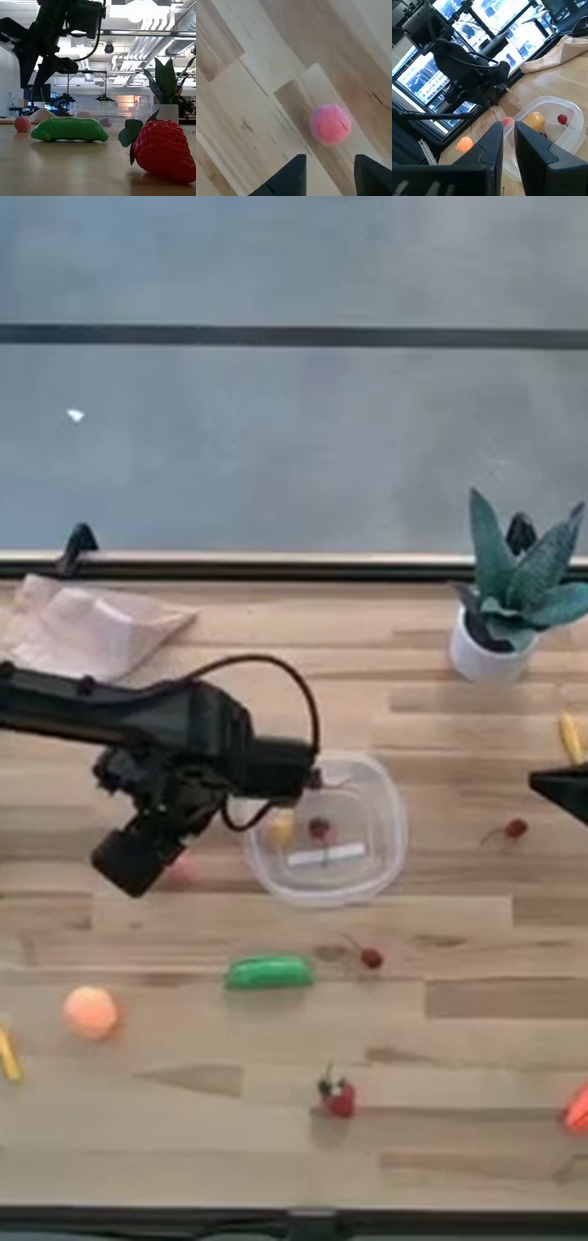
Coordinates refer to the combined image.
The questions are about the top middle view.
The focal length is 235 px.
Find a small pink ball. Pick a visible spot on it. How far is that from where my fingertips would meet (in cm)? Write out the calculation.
Where the fingertips would meet: at (335, 166), depth ≈ 11.0 cm
Small pink ball: at (329, 123), depth ≈ 17.3 cm
Ahead = object depth - fingertip depth = 17.3 - 11.0 = 6.3 cm
Right of the fingertips ≈ 0.2 cm
Down from the fingertips ≈ -2.1 cm
Distance = √(ahead² + right² + down²) = √(6.3² + 0.2² + (-2.1)²) = 6.6 cm
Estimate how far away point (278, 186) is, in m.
0.07
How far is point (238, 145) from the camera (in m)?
0.21
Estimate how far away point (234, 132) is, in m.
0.21
